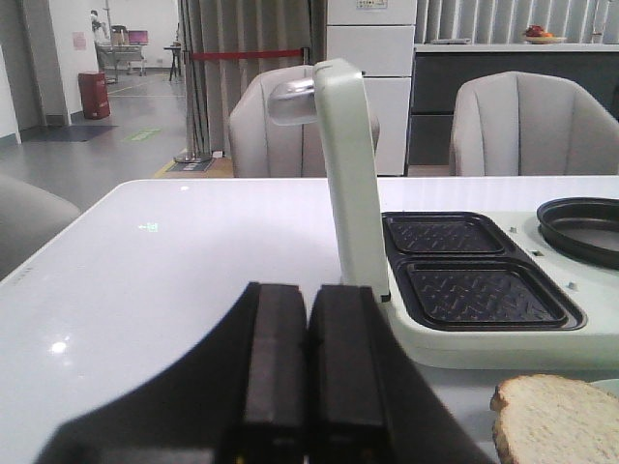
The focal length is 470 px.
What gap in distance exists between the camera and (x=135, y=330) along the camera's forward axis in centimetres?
46.4

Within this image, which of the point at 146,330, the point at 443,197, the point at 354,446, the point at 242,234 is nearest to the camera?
the point at 354,446

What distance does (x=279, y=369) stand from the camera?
0.084 meters

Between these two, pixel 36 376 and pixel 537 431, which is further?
pixel 36 376

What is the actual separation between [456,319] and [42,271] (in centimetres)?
48.7

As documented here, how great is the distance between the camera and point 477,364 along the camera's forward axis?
0.368m

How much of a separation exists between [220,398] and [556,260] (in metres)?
0.467

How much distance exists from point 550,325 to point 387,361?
0.334m

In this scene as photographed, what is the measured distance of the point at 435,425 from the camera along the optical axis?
7.1 cm

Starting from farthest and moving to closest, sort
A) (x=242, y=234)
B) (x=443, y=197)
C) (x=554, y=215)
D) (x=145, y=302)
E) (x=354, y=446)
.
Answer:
(x=443, y=197), (x=242, y=234), (x=554, y=215), (x=145, y=302), (x=354, y=446)

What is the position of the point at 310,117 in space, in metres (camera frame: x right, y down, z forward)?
(0.000, -0.069, 0.351)

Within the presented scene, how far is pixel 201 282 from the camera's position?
0.555 meters

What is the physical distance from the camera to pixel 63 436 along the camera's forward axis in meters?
0.061

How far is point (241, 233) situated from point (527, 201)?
19.11 inches

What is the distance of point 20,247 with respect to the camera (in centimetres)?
68.9

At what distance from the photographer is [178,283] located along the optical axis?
0.552m

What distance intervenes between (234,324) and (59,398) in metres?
0.357

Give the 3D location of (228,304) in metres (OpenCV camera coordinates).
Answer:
(-0.088, 0.101, 0.510)

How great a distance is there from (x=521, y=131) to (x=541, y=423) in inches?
48.90

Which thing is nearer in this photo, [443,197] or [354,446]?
[354,446]

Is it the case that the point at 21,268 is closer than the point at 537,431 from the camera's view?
No

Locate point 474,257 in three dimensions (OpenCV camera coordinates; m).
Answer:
(0.163, 0.047, 0.472)

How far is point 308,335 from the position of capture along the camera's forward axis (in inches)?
3.90
